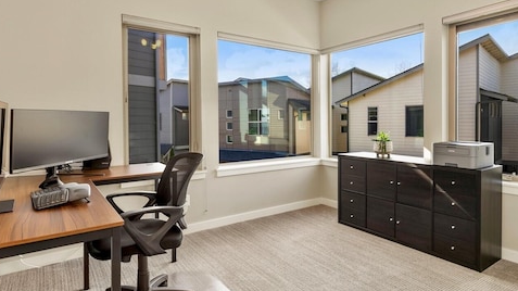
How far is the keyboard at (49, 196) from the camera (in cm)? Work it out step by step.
Opposite edges: (31, 201), (68, 192)
Real size ≈ 19.6 cm
Apparent size = √((68 − 31)² + (201 − 192)²) = 38 px
Focal length ≈ 340 px
Distance from the camera = focal length × real size / apparent size = 340 × 19.6 / 38 = 175.4 cm
